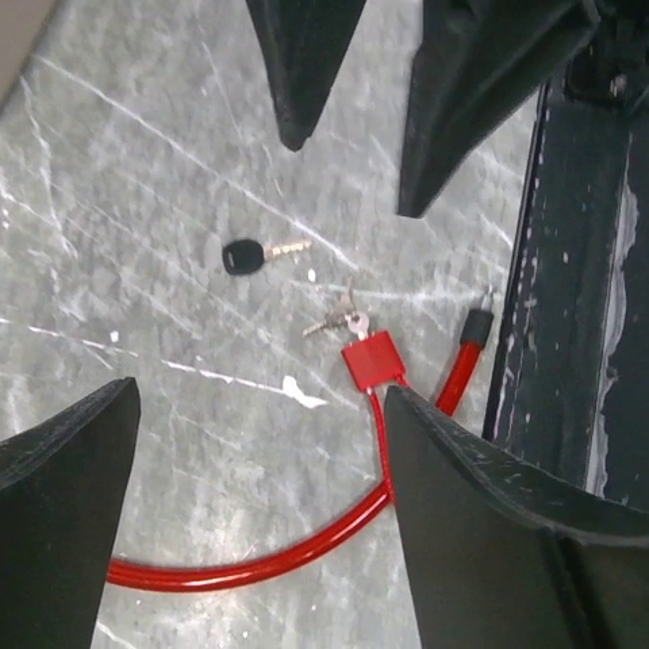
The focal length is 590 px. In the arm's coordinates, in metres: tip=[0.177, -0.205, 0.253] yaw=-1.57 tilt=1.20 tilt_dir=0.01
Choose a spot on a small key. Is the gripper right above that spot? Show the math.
Small key: pixel (245, 253)
Going straight down, the gripper lands at: (290, 469)
Error right in the image ≈ -0.032 m
Error up in the image ≈ 0.146 m
Image right, in the arm's axes = (cos(yaw), sin(yaw)) = (cos(-1.57), sin(-1.57)) = (0.001, -1.000)
Image up, in the arm's axes = (-sin(yaw), cos(yaw)) = (1.000, 0.001)
Move = error right × image right + error up × image up = -0.032 × (0.001, -1.000) + 0.146 × (1.000, 0.001) = (0.146, 0.032) m
New position = tip + move = (0.177, -0.205) + (0.146, 0.032) = (0.323, -0.173) m
Distance to move = √(0.146² + 0.032²) = 0.149 m
Lined up (within 0.02 m)? 0.149 ≥ 0.02, so no
